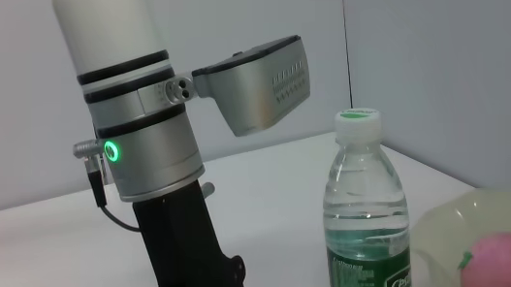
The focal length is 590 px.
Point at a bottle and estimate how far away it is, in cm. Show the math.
Position in the image: (368, 235)
Edge pixels: (323, 223), (408, 218)
Span in the image = √((408 - 323)² + (223 - 218)²) = 85 px
Real span ≈ 5.9 cm
Distance from the camera = focal length × real span / span in the image = 590 × 5.9 / 85 = 41.0 cm
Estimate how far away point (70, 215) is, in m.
0.747
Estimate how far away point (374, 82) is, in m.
0.875
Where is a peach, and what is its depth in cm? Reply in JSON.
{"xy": [504, 274], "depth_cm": 43.3}
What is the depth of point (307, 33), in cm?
90.8
